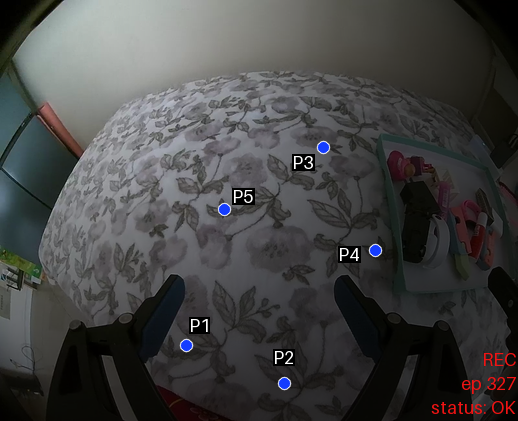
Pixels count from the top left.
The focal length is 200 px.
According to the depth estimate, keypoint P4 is 0.201 metres from the camera.
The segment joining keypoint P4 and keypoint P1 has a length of 0.247 metres.
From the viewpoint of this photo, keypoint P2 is 0.157 metres away.
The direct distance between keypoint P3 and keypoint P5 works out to 0.174 metres.
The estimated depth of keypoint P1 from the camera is 0.189 metres.
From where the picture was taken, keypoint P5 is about 0.260 metres away.
